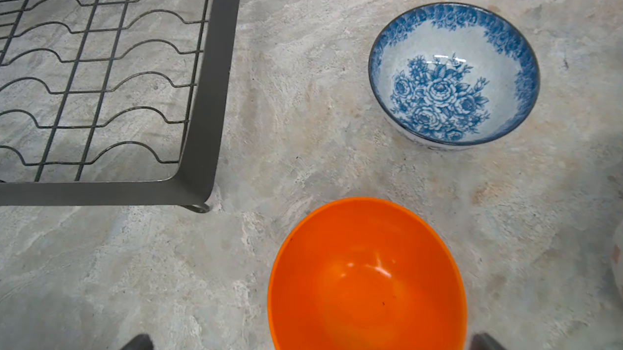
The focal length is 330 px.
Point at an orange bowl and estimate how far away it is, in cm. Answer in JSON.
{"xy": [366, 309], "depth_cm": 22.9}
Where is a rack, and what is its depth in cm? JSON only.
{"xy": [229, 48], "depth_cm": 30.3}
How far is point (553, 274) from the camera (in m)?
0.234
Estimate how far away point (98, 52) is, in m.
0.335
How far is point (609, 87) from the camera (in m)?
0.281
